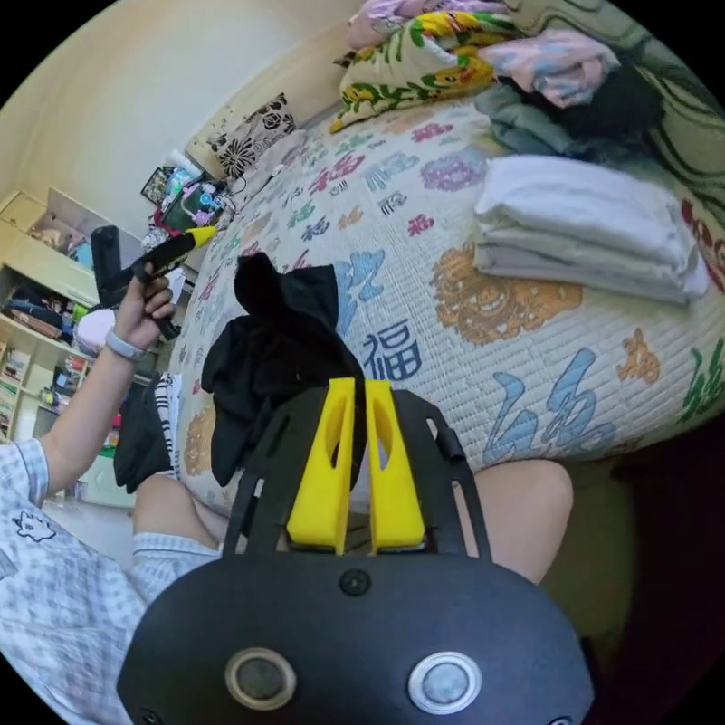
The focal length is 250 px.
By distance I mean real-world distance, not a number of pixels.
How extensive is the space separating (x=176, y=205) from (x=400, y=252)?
1994 millimetres

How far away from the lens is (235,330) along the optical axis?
1.500ft

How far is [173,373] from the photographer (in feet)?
2.472

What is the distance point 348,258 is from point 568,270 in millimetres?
322

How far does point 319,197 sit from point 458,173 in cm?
36.9

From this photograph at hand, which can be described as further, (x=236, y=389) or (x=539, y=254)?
(x=236, y=389)

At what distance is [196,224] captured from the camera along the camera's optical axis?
1492 millimetres

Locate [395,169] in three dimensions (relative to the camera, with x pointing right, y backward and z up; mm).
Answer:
(71, -462, 415)

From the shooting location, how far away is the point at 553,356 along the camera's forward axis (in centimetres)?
20.1

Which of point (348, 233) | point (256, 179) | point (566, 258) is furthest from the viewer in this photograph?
point (256, 179)

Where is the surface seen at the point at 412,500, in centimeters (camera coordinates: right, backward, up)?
(1.4, -6.5, -3.9)

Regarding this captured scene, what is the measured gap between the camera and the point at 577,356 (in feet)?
0.622

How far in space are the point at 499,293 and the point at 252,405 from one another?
0.368 meters

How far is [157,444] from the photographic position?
52.0 cm

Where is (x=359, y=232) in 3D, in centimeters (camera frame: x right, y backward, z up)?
(-0.4, -42.4, 23.2)

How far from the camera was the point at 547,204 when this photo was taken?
179 mm

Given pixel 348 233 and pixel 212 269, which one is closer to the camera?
pixel 348 233

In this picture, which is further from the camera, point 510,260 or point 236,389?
point 236,389

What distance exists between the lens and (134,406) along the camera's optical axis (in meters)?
0.559

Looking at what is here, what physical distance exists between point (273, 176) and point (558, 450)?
149.3 cm

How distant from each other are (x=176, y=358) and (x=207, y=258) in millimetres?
634

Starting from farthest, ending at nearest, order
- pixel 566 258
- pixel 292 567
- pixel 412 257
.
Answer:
pixel 412 257 > pixel 566 258 > pixel 292 567

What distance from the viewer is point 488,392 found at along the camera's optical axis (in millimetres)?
223
